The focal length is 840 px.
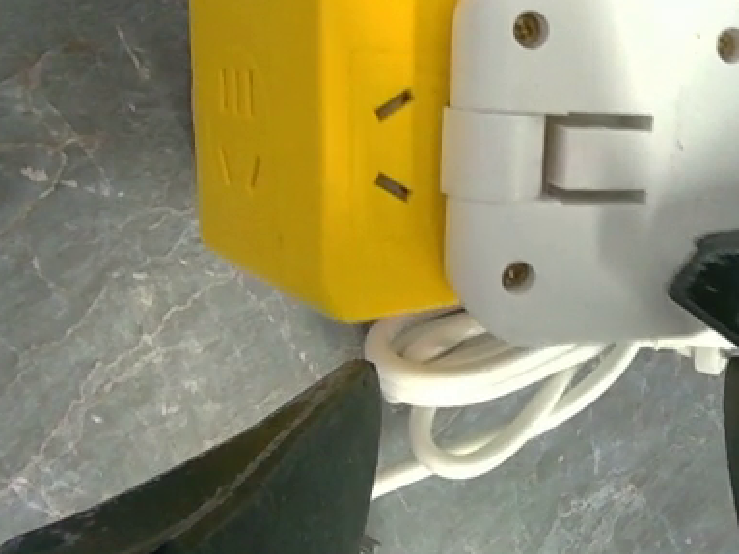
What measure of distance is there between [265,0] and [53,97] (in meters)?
0.07

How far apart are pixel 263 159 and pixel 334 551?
0.224 feet

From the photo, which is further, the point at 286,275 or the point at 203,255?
the point at 203,255

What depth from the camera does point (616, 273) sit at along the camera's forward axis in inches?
5.41

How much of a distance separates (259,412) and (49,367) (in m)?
0.05

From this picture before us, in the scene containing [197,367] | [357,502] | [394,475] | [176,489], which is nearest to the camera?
[176,489]

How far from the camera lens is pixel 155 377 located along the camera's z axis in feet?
0.73

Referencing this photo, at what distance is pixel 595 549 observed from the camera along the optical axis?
0.33 meters

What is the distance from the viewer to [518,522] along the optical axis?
0.995 feet

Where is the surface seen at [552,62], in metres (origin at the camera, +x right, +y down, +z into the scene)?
(0.029, -0.034, 0.128)

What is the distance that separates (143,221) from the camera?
0.21 metres

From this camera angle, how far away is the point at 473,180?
13.3cm

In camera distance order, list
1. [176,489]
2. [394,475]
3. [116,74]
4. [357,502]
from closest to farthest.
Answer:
[176,489] → [357,502] → [116,74] → [394,475]

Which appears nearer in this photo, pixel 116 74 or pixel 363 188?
pixel 363 188

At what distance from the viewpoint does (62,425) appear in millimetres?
215

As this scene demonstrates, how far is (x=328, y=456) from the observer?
0.12 meters

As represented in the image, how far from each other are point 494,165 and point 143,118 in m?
0.10

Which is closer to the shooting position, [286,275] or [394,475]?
[286,275]

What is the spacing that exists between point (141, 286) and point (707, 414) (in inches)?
9.88

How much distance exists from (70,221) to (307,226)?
8.5 cm

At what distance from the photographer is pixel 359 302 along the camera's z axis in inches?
5.55

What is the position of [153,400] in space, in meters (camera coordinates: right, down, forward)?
(-0.052, 0.031, 0.224)

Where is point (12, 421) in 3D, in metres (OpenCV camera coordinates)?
(-0.078, 0.033, 0.209)
